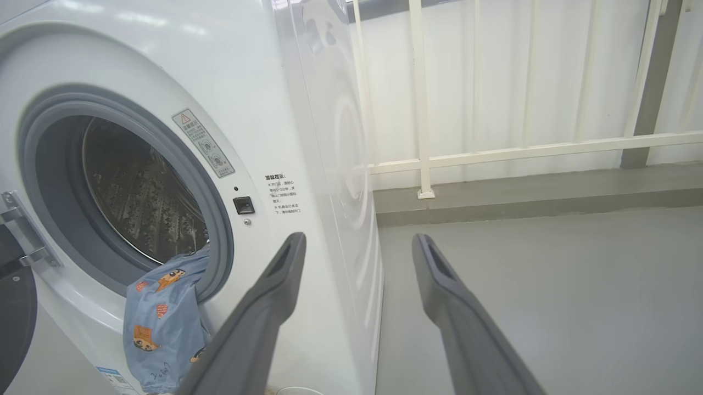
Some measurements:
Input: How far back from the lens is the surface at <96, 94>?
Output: Somewhere near 0.289 m.
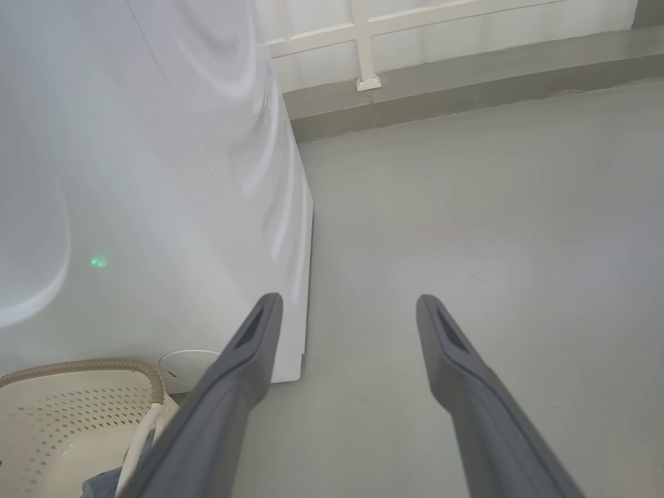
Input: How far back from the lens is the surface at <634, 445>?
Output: Somewhere near 0.327 m.
